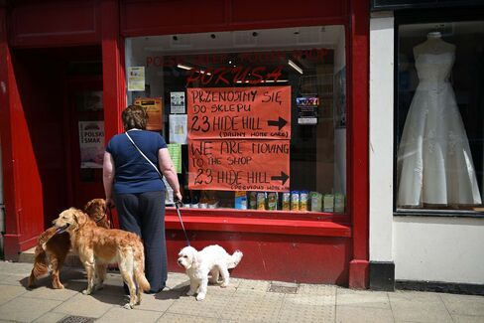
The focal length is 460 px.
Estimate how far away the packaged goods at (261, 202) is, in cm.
522.7
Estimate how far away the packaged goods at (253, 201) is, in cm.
526.6
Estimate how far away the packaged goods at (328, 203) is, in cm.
504.7
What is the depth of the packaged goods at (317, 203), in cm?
509.8
